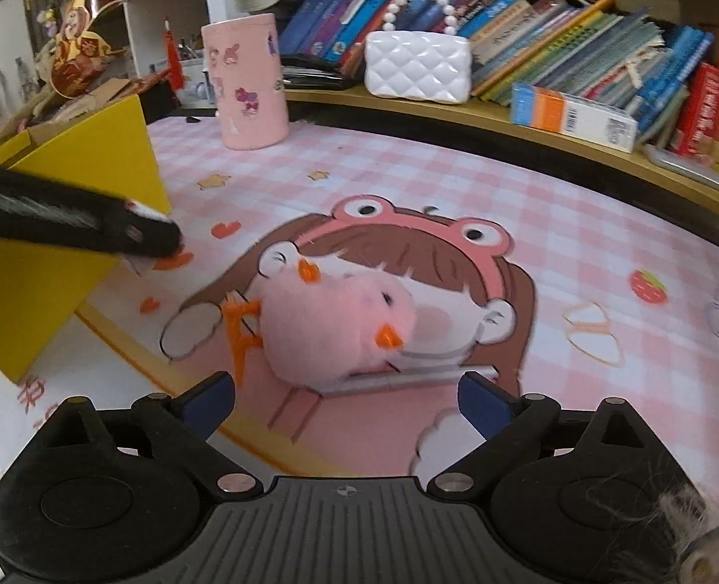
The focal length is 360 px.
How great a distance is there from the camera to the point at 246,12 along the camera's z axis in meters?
0.416

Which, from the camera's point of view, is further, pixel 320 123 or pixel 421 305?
pixel 320 123

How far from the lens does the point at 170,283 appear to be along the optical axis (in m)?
0.230

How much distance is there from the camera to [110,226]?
0.097 metres

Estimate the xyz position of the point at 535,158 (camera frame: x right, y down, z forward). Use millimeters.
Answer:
(197, -148, 362)

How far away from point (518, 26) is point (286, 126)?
30.6 centimetres

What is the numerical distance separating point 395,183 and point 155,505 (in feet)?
1.011

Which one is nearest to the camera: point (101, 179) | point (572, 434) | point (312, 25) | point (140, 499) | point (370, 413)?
point (140, 499)

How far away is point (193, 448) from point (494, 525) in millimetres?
57

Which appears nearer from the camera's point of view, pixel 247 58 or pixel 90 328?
pixel 90 328

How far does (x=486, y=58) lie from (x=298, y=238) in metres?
0.321

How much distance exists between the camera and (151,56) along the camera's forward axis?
64.3 centimetres

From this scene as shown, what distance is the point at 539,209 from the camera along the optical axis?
28.6 cm

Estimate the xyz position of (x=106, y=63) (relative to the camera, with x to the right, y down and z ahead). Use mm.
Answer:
(-622, -570, 624)

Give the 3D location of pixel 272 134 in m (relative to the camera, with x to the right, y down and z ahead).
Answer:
(-0.100, -0.182, 0.393)

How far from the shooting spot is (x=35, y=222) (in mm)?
77

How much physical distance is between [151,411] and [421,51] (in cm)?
41.8

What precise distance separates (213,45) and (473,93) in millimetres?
304

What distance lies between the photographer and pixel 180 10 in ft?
2.095

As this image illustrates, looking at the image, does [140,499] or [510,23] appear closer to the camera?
[140,499]

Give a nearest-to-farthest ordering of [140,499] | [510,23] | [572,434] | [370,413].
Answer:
[140,499]
[572,434]
[370,413]
[510,23]

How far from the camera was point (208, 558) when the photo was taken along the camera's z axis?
38mm

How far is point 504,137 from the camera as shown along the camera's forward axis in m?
0.372
